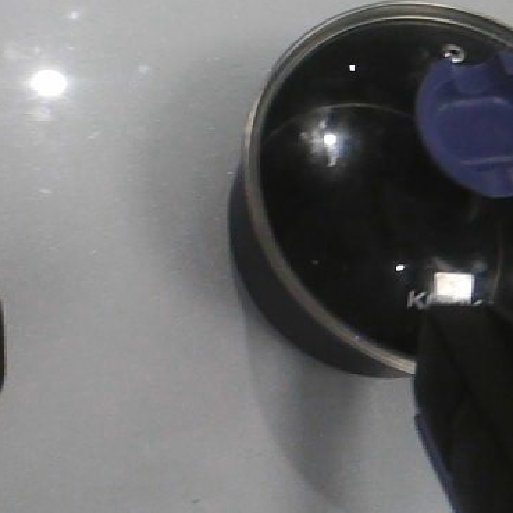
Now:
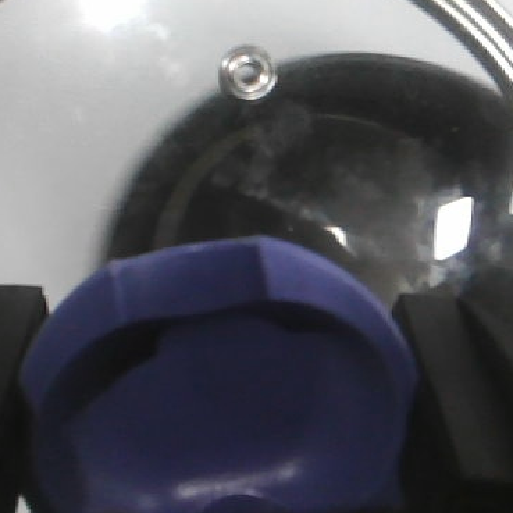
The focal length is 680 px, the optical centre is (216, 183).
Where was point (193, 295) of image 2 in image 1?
moved
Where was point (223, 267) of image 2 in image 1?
moved
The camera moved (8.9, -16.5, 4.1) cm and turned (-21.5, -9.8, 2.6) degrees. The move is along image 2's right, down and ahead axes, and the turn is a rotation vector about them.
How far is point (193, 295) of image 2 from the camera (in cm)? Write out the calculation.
Match in image 1: it moved, so can't triangulate
Estimated depth ≈ 8.7 cm
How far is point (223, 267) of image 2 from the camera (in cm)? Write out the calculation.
Match in image 1: it moved, so can't triangulate
Estimated depth ≈ 8.7 cm
